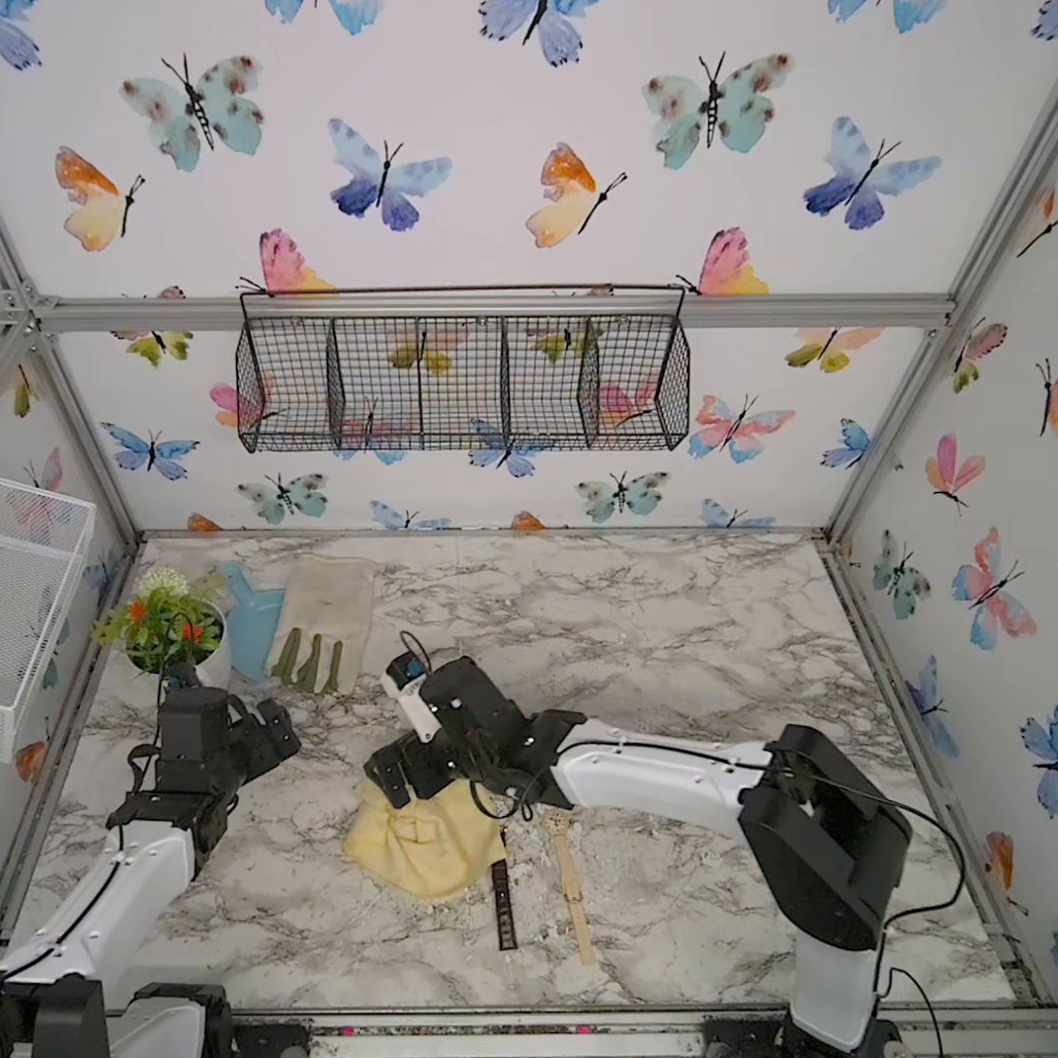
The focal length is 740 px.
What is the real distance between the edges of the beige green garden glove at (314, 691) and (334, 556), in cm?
24.4
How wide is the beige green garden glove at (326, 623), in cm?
12.4
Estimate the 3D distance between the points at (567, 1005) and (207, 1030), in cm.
37.3
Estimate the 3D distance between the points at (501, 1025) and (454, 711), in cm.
36.6
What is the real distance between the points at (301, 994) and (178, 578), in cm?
51.5
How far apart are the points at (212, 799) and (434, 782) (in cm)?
23.4
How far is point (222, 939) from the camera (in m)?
0.837
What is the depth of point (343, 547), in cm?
122.7
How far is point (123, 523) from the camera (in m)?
1.218
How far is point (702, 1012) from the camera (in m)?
0.799
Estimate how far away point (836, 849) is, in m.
0.484
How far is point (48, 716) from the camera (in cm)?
105.0
